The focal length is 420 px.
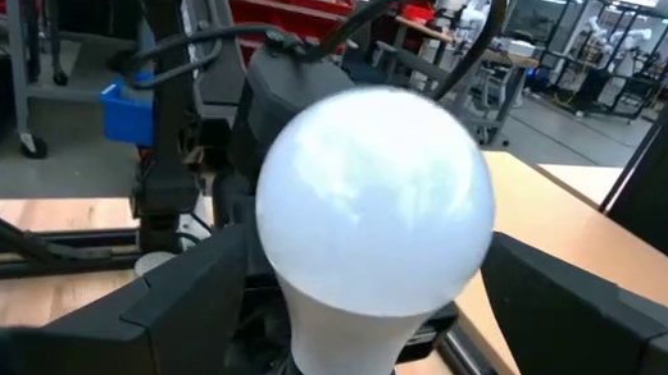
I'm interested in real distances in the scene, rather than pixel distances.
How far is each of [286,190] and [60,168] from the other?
241.2cm

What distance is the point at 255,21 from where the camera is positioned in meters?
3.125

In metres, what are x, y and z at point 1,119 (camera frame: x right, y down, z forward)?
(-1.789, -0.366, 2.169)

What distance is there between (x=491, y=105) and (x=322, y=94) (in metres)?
3.891

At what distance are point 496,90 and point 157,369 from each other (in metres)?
4.069

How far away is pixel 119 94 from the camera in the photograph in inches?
74.04

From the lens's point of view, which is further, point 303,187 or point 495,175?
point 495,175

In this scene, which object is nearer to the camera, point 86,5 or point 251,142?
point 251,142

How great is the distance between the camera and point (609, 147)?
15.363ft

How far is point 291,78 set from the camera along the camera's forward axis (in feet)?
0.661

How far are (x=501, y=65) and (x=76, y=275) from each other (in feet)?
11.835

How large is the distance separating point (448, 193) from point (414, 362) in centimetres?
55.9

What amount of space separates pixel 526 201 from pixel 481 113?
2.787m

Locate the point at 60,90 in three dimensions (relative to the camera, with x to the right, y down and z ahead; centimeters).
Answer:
(-145.1, -51.7, 214.2)

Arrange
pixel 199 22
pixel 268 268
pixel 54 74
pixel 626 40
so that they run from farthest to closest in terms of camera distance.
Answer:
pixel 626 40
pixel 54 74
pixel 199 22
pixel 268 268

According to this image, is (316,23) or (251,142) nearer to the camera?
(251,142)

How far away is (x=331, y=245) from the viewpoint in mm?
86

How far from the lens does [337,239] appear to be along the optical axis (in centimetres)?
8.5

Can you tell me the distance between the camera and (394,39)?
12.976ft

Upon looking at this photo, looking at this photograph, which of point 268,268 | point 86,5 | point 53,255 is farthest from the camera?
point 86,5

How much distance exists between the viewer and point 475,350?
2.072 feet

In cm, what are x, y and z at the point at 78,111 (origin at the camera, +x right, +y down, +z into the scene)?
(-164.5, -48.8, 260.9)

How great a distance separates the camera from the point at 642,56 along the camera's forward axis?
17.591ft
